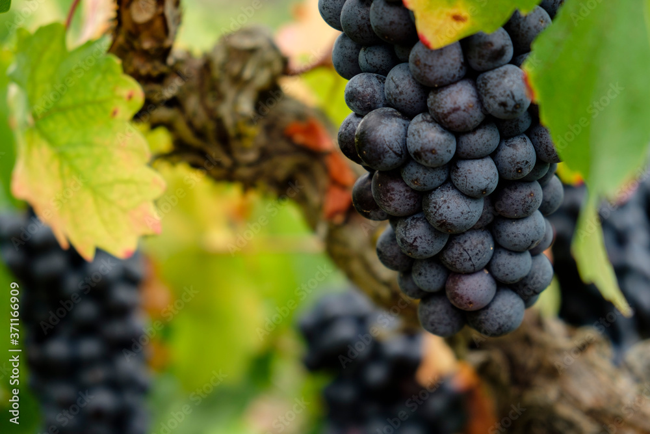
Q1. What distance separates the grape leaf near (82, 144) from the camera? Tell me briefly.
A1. The depth is 25.1 cm.

